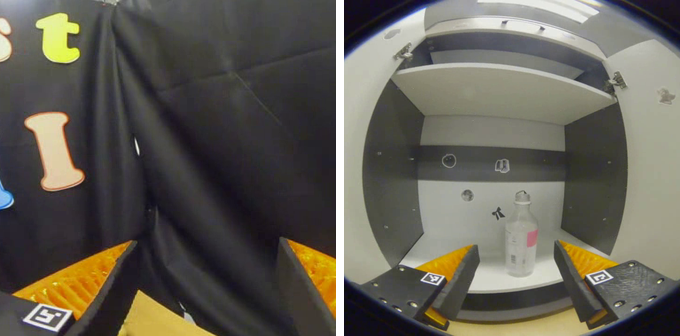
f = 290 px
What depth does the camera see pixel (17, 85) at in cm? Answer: Roughly 87.8cm.
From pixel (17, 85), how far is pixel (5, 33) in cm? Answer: Roughly 24.8cm.
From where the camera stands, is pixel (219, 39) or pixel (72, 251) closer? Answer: Pixel (219, 39).
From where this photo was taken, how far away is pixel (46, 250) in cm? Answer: Roughly 88.0cm.
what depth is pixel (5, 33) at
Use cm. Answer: Roughly 83.1cm.
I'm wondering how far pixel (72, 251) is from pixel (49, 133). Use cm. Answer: Roughly 48.3cm.
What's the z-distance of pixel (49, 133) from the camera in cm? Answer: Roughly 96.1cm.
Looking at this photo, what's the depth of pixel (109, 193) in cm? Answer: Roughly 107.9cm.
